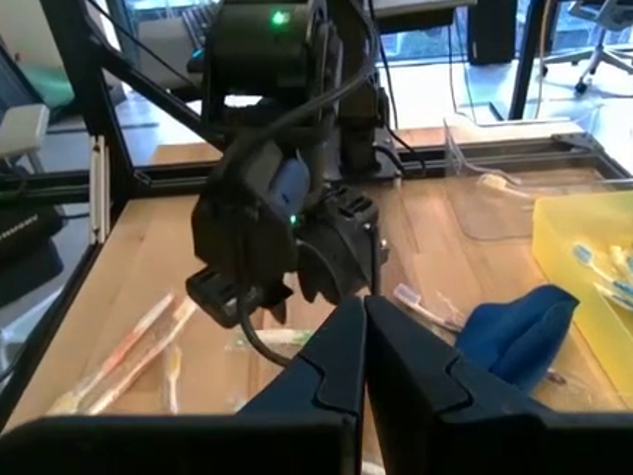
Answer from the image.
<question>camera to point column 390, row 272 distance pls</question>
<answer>55.4cm</answer>
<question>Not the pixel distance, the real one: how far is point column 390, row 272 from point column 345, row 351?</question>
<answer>48.7cm</answer>
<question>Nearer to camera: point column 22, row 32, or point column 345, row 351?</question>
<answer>Point column 345, row 351</answer>
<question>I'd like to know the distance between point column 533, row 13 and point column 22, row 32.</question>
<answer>320.7cm</answer>
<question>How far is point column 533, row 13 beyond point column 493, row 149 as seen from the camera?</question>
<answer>153.8cm</answer>
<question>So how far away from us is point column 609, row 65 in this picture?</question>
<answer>338.8cm</answer>
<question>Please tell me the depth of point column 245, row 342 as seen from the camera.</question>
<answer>48.4cm</answer>
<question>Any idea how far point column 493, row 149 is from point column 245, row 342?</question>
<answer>51.2cm</answer>
